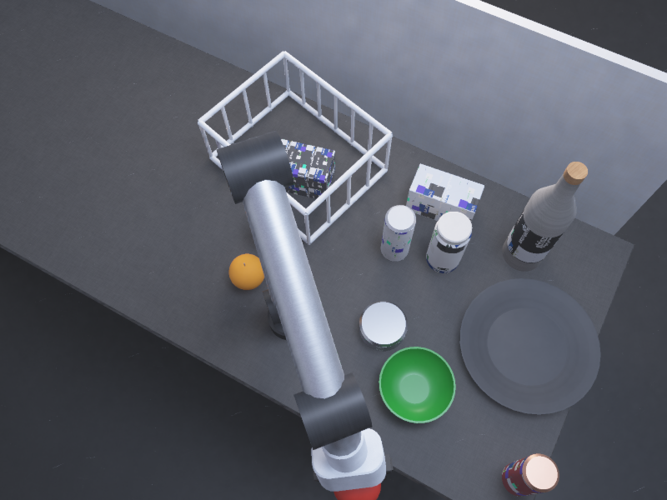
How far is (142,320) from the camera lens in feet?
3.756

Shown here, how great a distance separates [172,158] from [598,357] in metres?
0.891

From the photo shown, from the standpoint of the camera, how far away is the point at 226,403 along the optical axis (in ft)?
5.875

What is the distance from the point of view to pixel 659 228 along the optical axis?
200.1cm

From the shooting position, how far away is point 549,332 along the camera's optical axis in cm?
112.6

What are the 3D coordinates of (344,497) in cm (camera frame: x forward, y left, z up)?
(79.4, -1.4, -31.3)

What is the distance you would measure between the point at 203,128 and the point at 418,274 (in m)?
0.482

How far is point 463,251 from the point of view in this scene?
109.7 cm

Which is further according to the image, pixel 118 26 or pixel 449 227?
pixel 118 26

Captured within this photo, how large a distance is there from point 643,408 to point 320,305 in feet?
4.890

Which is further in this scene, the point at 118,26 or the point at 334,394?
the point at 118,26

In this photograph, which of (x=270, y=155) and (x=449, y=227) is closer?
(x=270, y=155)

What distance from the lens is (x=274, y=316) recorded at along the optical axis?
3.347 ft

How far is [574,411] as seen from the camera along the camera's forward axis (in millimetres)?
1775

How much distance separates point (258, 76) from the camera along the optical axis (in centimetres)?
120.4

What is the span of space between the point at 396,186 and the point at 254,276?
34.3cm

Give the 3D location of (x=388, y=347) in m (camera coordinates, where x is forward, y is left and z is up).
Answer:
(1.092, -0.096, -0.168)
